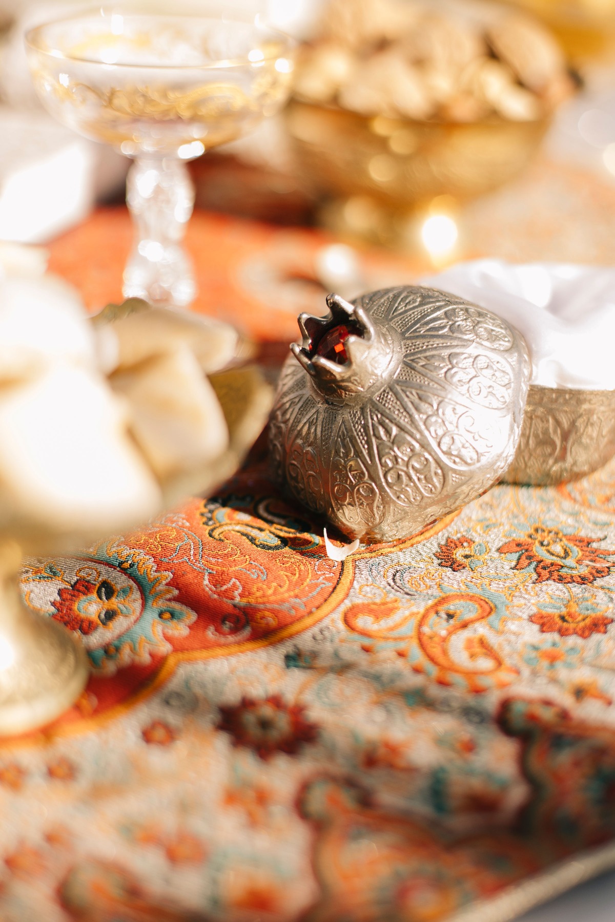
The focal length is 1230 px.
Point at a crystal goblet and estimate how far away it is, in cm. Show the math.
Position in the image: (159, 110)
Edge pixels: (153, 14), (175, 304)
Span in the image = sqrt((175 - 153)^2 + (304 - 14)^2) = 291 px
Physical span ≈ 11.4 cm
Distance from the camera = focal length * physical span / span in the image = 1230 * 11.4 / 291 = 48.2 cm
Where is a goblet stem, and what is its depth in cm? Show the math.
Position in the image: (159, 232)
Edge pixels: (159, 159), (160, 302)
Span in the image = sqrt((160 - 159)^2 + (302 - 159)^2) = 143 px
Physical span ≈ 6.1 cm
Distance from the camera = focal length * physical span / span in the image = 1230 * 6.1 / 143 = 52.5 cm
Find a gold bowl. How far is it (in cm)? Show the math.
Position in the image: (407, 155)
Edge pixels: (296, 151), (530, 159)
Span in the image = sqrt((530 - 296)^2 + (159 - 151)^2) = 234 px
Physical span ≈ 10.7 cm
Distance from the camera = focal length * physical span / span in the image = 1230 * 10.7 / 234 = 56.2 cm
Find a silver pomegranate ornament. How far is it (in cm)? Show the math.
Position in the image: (398, 410)
Edge pixels: (291, 491), (507, 326)
Span in the image = sqrt((507 - 291)^2 + (491 - 326)^2) = 272 px
Physical span ≈ 8.1 cm
Distance from the camera = focal length * physical span / span in the image = 1230 * 8.1 / 272 = 36.6 cm
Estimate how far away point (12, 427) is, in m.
0.29
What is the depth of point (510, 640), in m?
0.35
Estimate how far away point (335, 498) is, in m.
0.37
